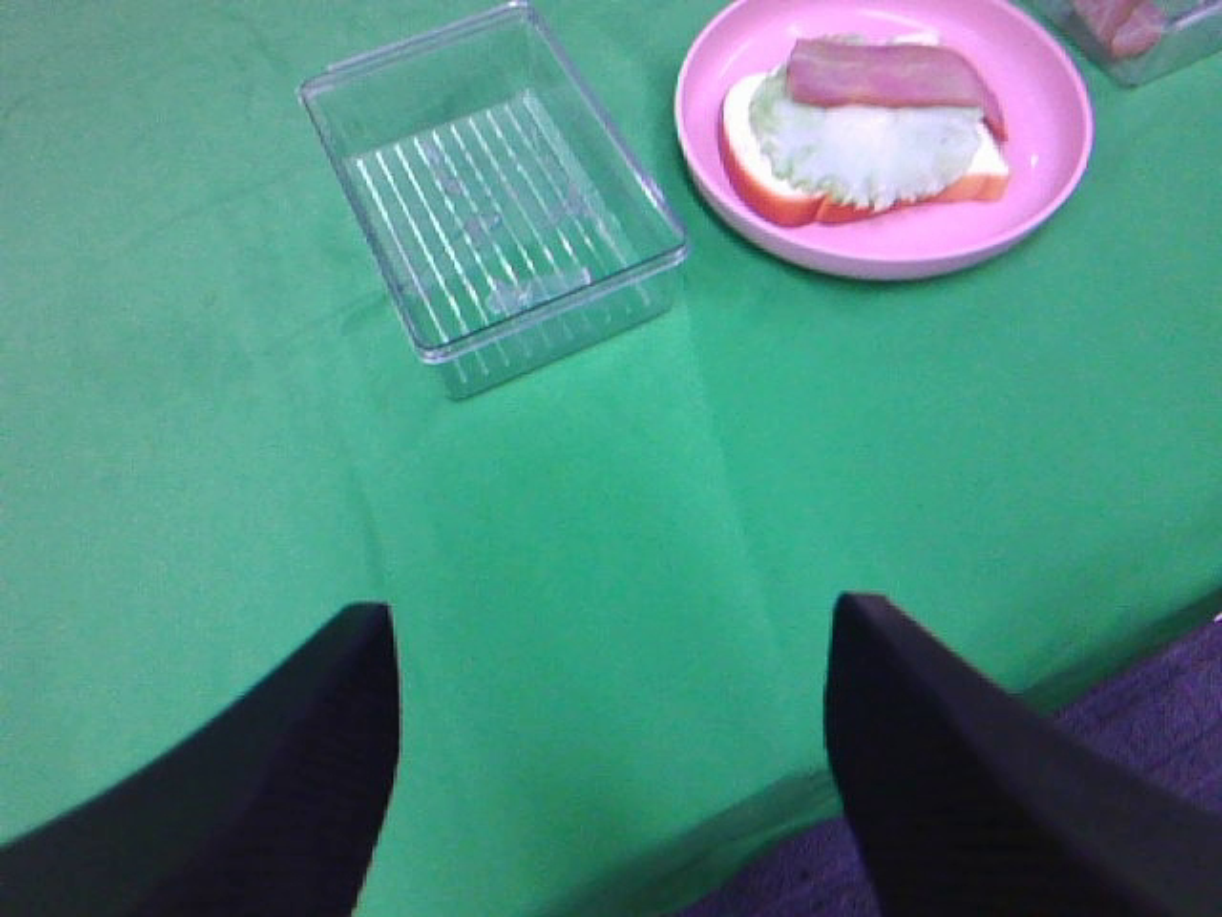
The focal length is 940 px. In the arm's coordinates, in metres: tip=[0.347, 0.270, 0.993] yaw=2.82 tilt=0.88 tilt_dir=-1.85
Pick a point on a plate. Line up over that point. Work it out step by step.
Plate: pixel (927, 239)
Spot straight below the gripper: (616, 856)
Offset right in the image: about 0.156 m
Offset up in the image: about 0.283 m
Image right, in the arm's axes = (cos(yaw), sin(yaw)) = (cos(2.82), sin(2.82)) = (-0.949, 0.316)
Image up, in the arm's axes = (-sin(yaw), cos(yaw)) = (-0.316, -0.949)
Move = offset right * image right + offset up * image up = 0.156 * (-0.949, 0.316) + 0.283 * (-0.316, -0.949) = (-0.237, -0.219) m
New position = tip + move = (0.347, 0.270) + (-0.237, -0.219) = (0.110, 0.051) m
Length of the move = sqrt((-0.237)^2 + (-0.219)^2) = 0.323 m
Lined up before the move (within 0.02 m)? 0.323 >= 0.02, so no
